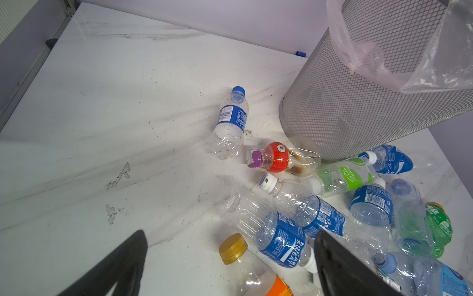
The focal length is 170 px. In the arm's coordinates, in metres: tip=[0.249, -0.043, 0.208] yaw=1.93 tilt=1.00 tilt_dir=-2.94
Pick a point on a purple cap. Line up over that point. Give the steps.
Purple cap: pixel (253, 154)
Going straight down, the gripper lands at: (199, 245)
Offset right in the picture: about 0.082 m
Offset up in the picture: about 0.136 m
Picture right, in the arm's axes = (cos(yaw), sin(yaw)) = (cos(1.93), sin(1.93)) = (-0.352, 0.936)
Picture up, in the arm's axes = (-sin(yaw), cos(yaw)) = (-0.936, -0.352)
Move = offset right * picture right + offset up * picture up = 0.082 * (-0.352, 0.936) + 0.136 * (-0.936, -0.352) = (-0.156, 0.029) m
Target = tip + move = (0.249, -0.043) + (-0.156, 0.029) = (0.093, -0.014) m
Length of the move = sqrt((-0.156)^2 + 0.029^2) = 0.159 m
Lined up before the move (within 0.02 m)? 0.159 >= 0.02, so no
